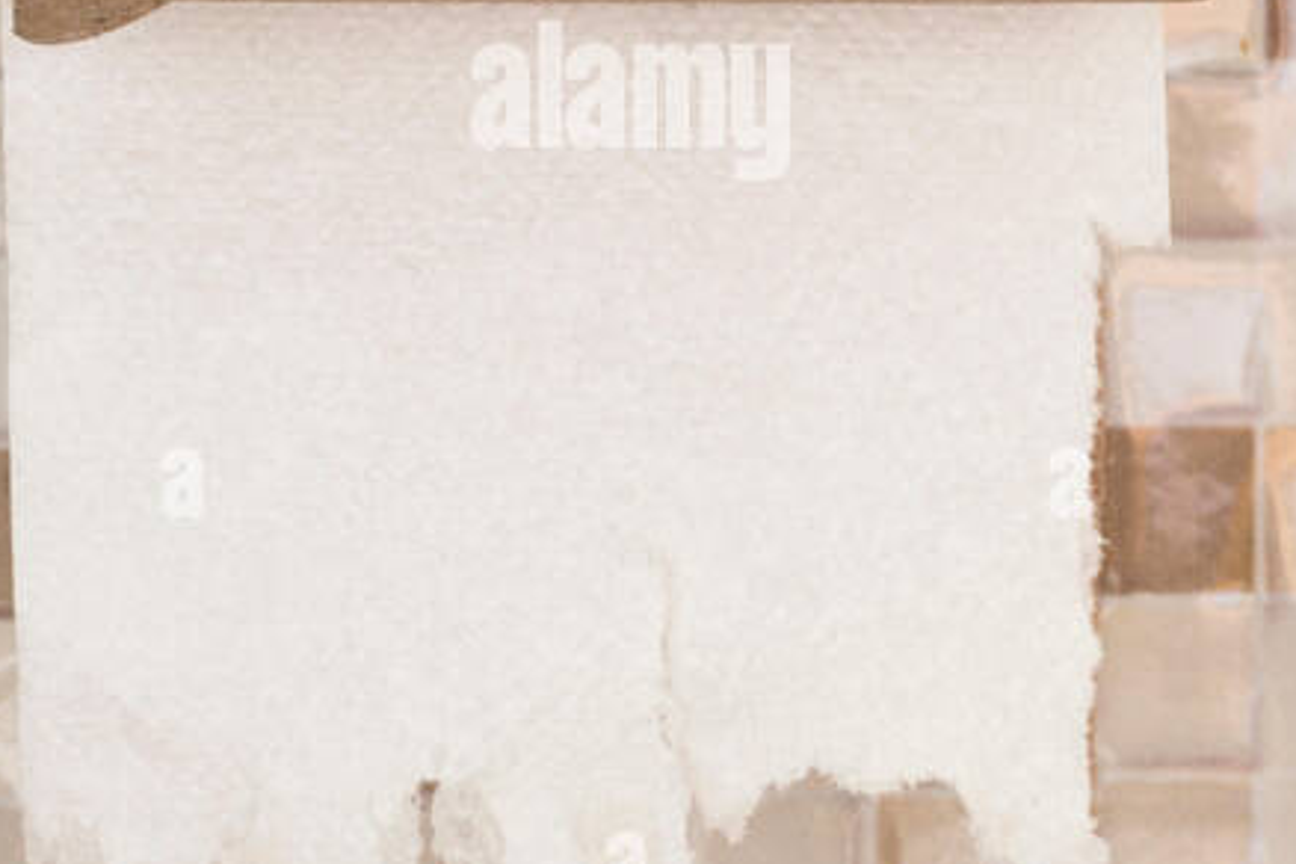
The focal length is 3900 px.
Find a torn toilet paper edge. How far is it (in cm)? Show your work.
Position in the image: (548, 466)
Opposite edges: (28, 652), (1158, 235)
Apparent size = √((1158 − 28)² + (652 − 235)²) = 1204 px
True size ≈ 10.6 cm
Distance from the camera = focal length × true size ÷ apparent size = 3900 × 10.6 ÷ 1204 = 34.3 cm
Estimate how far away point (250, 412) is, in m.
0.340
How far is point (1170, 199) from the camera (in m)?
0.350
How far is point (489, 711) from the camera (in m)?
0.343
